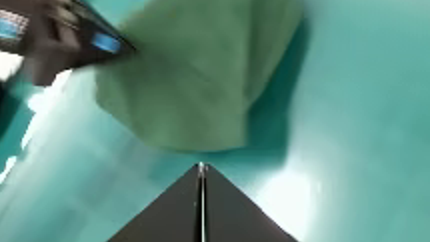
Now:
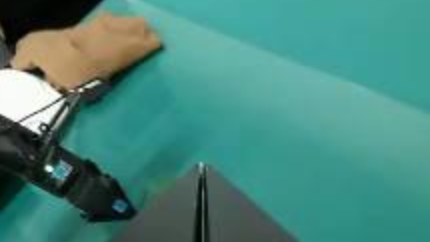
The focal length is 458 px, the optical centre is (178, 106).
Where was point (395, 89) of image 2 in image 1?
out of view
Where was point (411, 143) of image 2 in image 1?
out of view
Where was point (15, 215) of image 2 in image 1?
[12, 141]
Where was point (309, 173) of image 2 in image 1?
[324, 31]
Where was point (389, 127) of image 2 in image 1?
out of view
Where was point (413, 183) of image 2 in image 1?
out of view
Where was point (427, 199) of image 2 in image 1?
out of view
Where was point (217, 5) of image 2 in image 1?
out of view
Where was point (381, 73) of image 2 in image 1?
out of view
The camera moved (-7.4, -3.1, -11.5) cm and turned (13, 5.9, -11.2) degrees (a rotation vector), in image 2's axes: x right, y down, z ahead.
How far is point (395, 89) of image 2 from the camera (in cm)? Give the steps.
In image 1: out of view, so can't triangulate
Depth ~ 70.9 cm
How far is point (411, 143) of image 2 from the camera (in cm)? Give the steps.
In image 1: out of view, so can't triangulate
Depth ~ 64.8 cm
